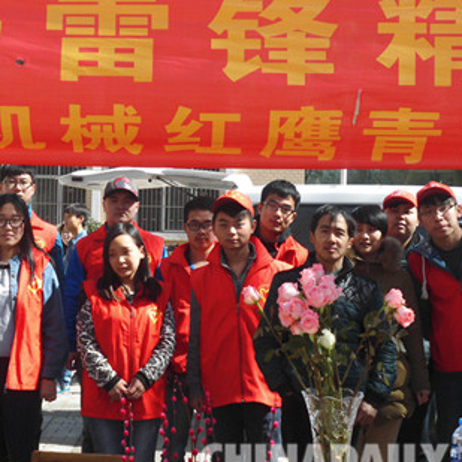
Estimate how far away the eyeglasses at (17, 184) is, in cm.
520.0
